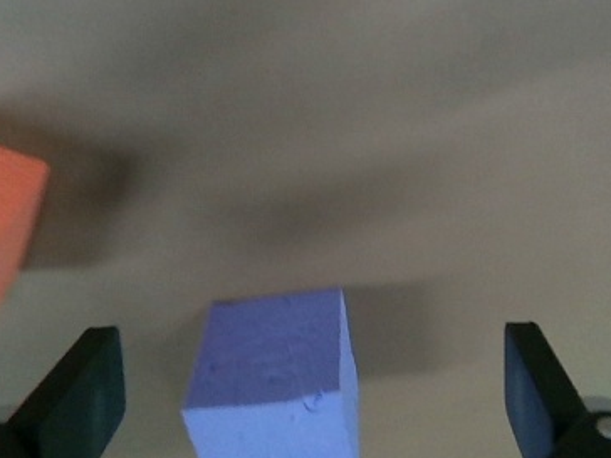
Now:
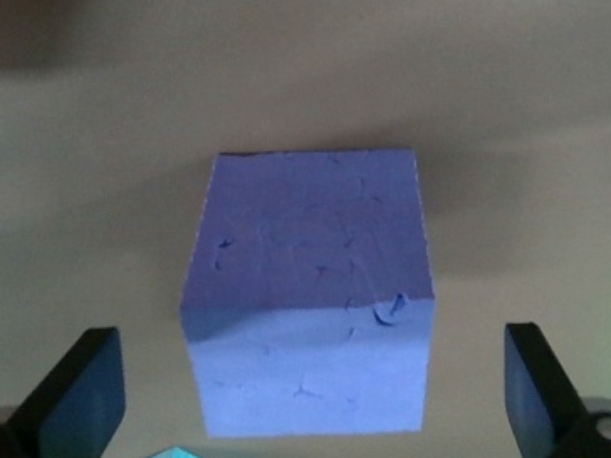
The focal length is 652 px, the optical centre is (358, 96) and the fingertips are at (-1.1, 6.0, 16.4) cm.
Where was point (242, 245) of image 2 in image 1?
[222, 366]
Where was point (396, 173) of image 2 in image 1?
[327, 307]
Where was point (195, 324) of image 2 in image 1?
[194, 423]
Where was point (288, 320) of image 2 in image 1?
[251, 415]
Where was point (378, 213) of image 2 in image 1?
[311, 336]
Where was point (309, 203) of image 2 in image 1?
[267, 333]
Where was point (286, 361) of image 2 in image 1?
[256, 444]
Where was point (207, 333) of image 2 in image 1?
[202, 428]
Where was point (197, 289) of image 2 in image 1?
[194, 399]
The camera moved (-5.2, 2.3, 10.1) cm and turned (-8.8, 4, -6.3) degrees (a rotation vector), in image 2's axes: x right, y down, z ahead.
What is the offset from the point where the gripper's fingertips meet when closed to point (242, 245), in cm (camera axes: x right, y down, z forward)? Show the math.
In image 1: (222, 366)
Lens distortion: small
Corrected for the turn = (222, 366) rotated by (8.8, -4, 6.3) degrees = (159, 241)
Disparity in x = 159 − 242 = -83 px
Pixels from centre = 159 − 358 = -199 px
Depth = (focal length × move right − pixels from centre × move ahead) / disparity = (652 × (-5.2) − (-199) × 10.1) / (-83) = (-3390.4 − (-2009.9)) / (-83) = -1380.5 / (-83) = 16.6 cm
Right of the camera = (x − centre x) × depth / focal length = (242 − 358) × 16.6 / 652 = -3.0 cm
Down from the camera = (y − centre y) × depth / focal length = (245 − 96) × 16.6 / 652 = 3.8 cm
From the fingertips = (right, down, depth) − fingertips = (-3.0, 3.8, 16.6) − (-1.1, 6.0, 16.4) = (-1.9, -2.2, 0.2) cm
Would the fingertips close on that exact spot? no
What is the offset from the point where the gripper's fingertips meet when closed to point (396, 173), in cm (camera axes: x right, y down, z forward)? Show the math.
In image 1: (327, 307)
Lens distortion: small
Corrected for the turn = (327, 307) rotated by (8.8, -4, 6.3) degrees = (266, 195)
Disparity in x = 266 − 396 = -130 px
Pixels from centre = 266 − 358 = -92 px
Depth = (focal length × move right − pixels from centre × move ahead) / disparity = (652 × (-5.2) − (-92) × 10.1) / (-130) = (-3390.4 − (-929.2)) / (-130) = -2461.2 / (-130) = 18.9 cm
Right of the camera = (x − centre x) × depth / focal length = (396 − 358) × 18.9 / 652 = 1.1 cm
Down from the camera = (y − centre y) × depth / focal length = (173 − 96) × 18.9 / 652 = 2.2 cm
From the fingertips = (right, down, depth) − fingertips = (1.1, 2.2, 18.9) − (-1.1, 6.0, 16.4) = (2.2, -3.8, 2.5) cm
Would the fingertips close on that exact spot? no
